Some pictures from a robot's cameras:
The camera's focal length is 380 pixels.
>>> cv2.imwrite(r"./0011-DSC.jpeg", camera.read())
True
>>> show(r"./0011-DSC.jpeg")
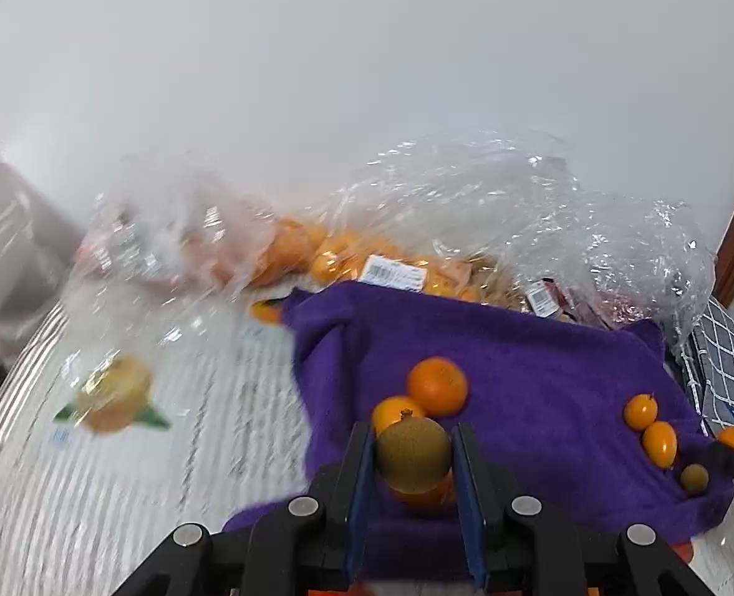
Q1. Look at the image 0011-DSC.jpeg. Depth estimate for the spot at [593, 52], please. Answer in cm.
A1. 34.3 cm

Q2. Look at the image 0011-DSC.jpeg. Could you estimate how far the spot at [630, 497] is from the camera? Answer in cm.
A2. 20.3 cm

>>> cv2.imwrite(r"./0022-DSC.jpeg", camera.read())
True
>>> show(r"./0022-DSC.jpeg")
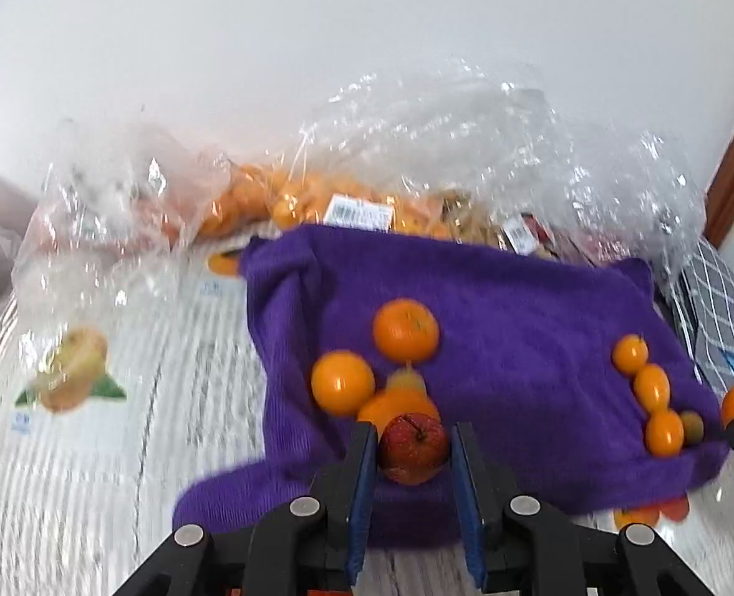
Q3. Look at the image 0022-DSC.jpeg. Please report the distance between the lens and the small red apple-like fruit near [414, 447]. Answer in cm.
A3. 10.5 cm

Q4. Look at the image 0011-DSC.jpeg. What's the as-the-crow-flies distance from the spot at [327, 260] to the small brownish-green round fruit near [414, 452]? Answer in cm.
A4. 28.2 cm

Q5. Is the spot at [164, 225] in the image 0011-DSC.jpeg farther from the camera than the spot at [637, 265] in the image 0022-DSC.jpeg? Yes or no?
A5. no

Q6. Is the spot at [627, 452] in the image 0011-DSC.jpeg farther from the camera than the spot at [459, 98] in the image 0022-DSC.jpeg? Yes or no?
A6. no

